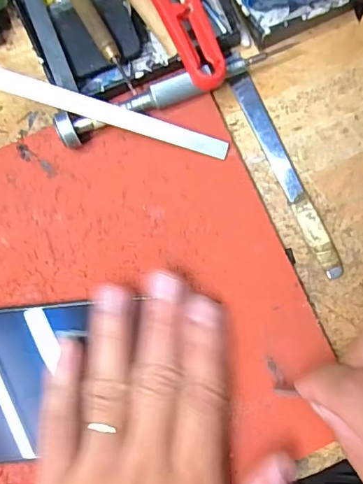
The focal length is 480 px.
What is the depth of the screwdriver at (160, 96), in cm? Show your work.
Edge pixels: (55, 127), (267, 57)
True span across the line of sight ≈ 11.0 cm
Span in pixels = √((267 - 55)² + (127 - 57)²) = 223 px
Depth = focal length × true span / span in pixels = 480 × 11.0 / 223 = 23.7 cm
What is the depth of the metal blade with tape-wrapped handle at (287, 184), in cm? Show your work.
Edge pixels: (237, 77), (337, 278)
True span across the line of sight ≈ 11.6 cm
Span in pixels = √((337 - 237)² + (278 - 77)²) = 225 px
Depth = focal length × true span / span in pixels = 480 × 11.6 / 225 = 24.7 cm
